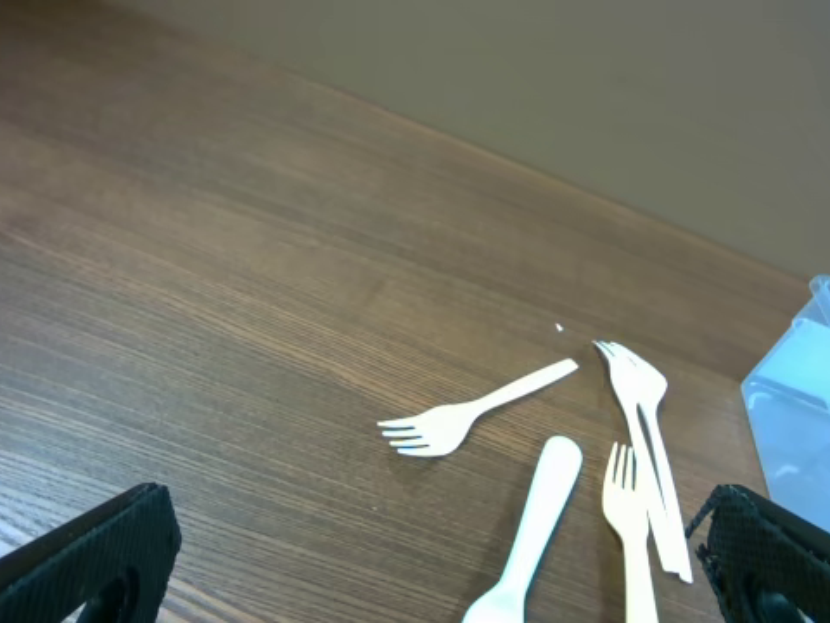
Q1. Would the gripper still be short of the white fork at (427, 435) after advancing 91 mm in the direction it points?
(1) Yes
(2) No
A1. (1) Yes

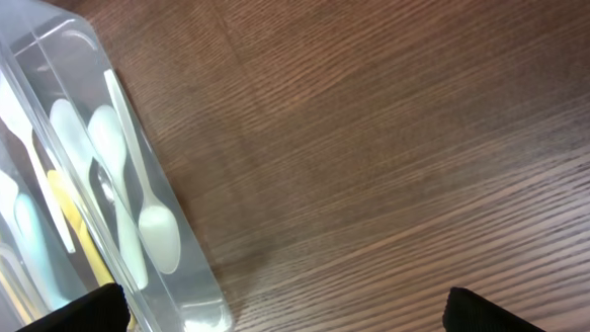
Q2. Would the gripper still be short of the white spoon at (10, 110) after advancing 300 mm in the direction it points?
(1) No
(2) Yes
A2. (1) No

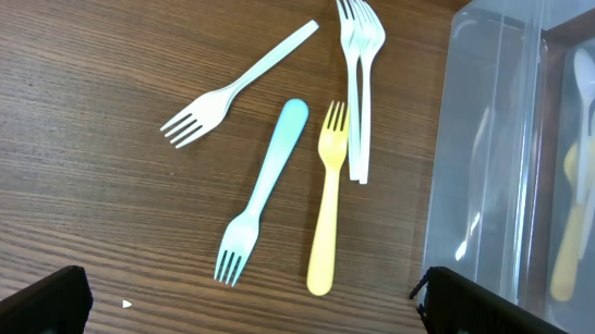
Q3. Would the gripper still be short of the white fork at (204, 113) after advancing 90 mm in the direction it points?
(1) Yes
(2) No
A3. (1) Yes

